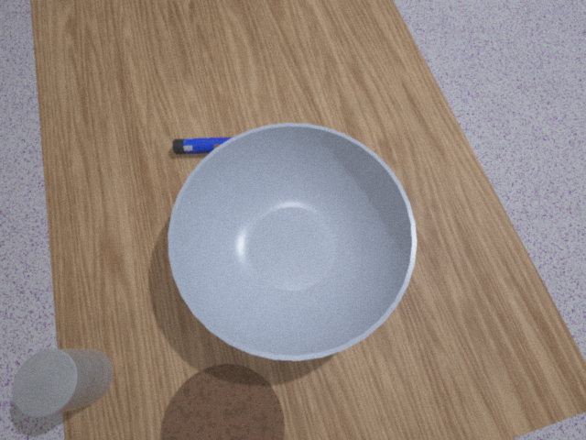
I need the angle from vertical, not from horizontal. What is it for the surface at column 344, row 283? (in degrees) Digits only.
54
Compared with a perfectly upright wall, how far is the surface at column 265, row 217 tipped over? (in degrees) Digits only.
87
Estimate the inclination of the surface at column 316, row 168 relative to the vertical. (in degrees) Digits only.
40
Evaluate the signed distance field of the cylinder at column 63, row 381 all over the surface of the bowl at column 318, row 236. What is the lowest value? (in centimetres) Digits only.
7.6
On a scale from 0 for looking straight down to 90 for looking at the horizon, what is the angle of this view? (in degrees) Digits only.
20
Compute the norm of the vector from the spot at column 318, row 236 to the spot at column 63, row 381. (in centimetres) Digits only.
19.9
